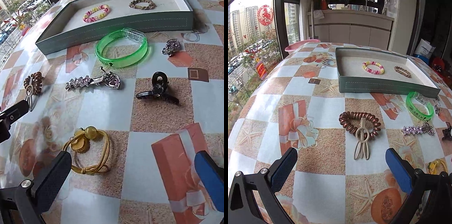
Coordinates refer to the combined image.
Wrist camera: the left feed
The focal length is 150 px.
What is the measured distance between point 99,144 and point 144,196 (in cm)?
6.8

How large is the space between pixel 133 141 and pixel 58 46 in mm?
225

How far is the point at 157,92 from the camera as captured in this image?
0.134 metres

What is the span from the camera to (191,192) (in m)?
0.098

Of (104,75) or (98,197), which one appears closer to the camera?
(98,197)

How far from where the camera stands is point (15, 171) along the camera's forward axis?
0.169 meters

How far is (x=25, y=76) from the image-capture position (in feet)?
0.859

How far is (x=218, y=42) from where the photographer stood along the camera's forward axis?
15.5 centimetres

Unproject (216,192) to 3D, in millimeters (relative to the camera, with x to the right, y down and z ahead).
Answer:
(60, 49, 60)

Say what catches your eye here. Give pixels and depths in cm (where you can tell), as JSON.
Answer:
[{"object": "grey-green tray", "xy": [117, 26], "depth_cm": 19.8}, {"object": "silver star clip", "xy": [95, 83], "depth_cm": 17.7}, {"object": "brown coil hair tie", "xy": [35, 82]}, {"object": "brown braided bracelet", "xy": [142, 4]}, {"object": "small silver flower clip", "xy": [171, 47], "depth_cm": 16.9}, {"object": "pink-yellow bead bracelet", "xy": [96, 13]}]

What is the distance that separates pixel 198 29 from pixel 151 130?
186 millimetres

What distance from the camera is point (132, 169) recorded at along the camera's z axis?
12.5 cm

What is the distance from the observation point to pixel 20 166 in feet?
0.557

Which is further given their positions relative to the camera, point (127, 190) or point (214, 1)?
point (214, 1)

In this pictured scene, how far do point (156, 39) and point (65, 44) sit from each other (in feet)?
0.530

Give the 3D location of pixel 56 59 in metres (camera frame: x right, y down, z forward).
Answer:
(-0.105, -0.096, 0.246)

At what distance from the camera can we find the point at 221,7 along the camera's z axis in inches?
7.54
